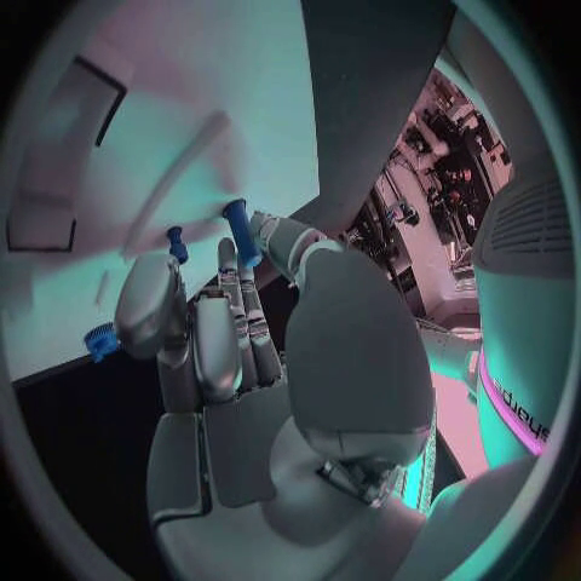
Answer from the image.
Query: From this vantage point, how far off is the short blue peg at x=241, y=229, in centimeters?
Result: 11.6 centimeters
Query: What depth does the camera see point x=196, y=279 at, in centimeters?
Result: 20.4 centimeters
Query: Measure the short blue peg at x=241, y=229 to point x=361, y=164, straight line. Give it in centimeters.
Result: 18.8 centimeters
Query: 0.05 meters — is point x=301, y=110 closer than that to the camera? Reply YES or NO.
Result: NO
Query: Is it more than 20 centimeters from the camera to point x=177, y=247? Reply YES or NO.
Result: NO
